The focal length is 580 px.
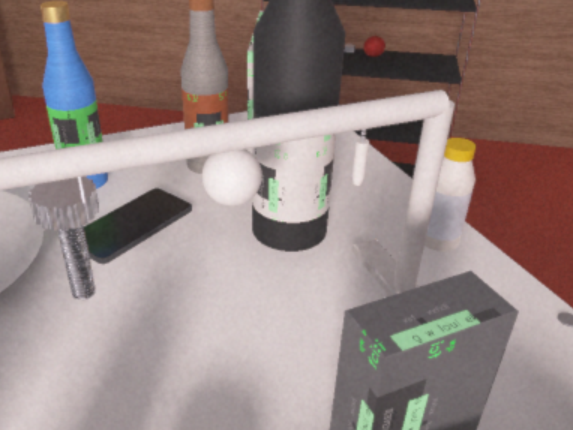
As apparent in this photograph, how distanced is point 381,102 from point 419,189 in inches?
3.95

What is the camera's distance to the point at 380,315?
33.2 cm

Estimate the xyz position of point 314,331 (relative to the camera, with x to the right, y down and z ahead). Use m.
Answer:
(0.025, 0.110, 0.549)

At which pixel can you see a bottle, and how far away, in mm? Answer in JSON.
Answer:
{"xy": [452, 195], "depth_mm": 620}

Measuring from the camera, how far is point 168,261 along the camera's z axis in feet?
2.050

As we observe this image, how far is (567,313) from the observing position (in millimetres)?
584

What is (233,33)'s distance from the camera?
280.8cm

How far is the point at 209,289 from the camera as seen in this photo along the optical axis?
59.0 cm

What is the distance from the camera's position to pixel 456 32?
2647 mm

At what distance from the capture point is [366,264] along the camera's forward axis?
0.625 metres

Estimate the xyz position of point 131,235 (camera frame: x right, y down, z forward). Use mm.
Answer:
(-177, 24, 647)

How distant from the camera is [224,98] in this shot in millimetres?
736

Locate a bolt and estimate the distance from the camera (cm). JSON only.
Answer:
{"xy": [68, 215], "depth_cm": 39.8}
